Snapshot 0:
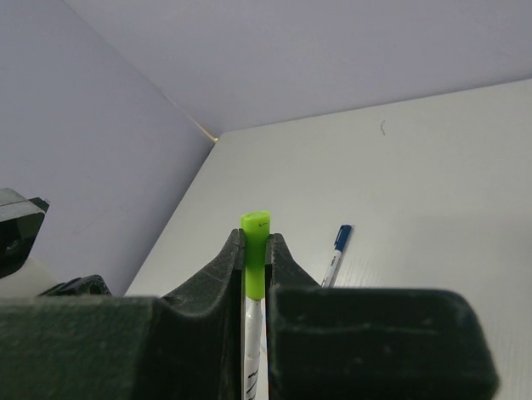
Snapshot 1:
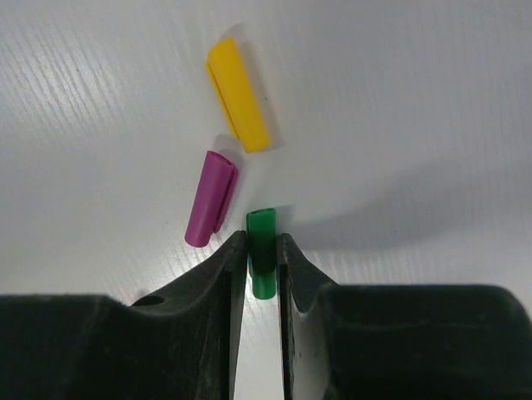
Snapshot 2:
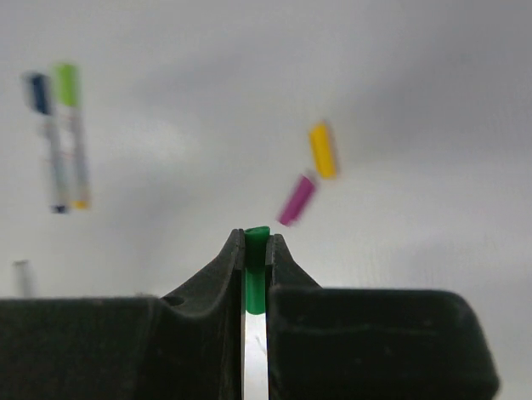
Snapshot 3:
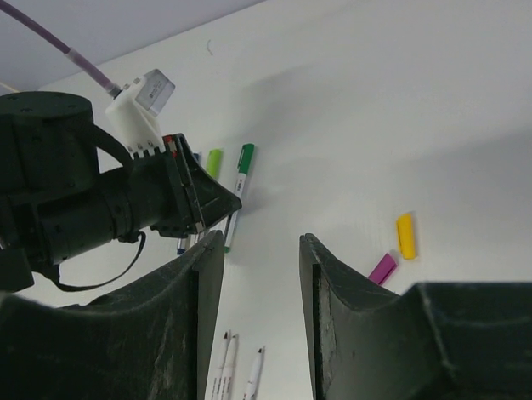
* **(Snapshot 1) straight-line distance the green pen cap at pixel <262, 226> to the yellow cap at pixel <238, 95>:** 54 millimeters
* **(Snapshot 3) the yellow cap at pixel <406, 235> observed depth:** 308 millimeters
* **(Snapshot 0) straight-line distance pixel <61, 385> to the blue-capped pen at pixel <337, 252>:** 445 millimeters
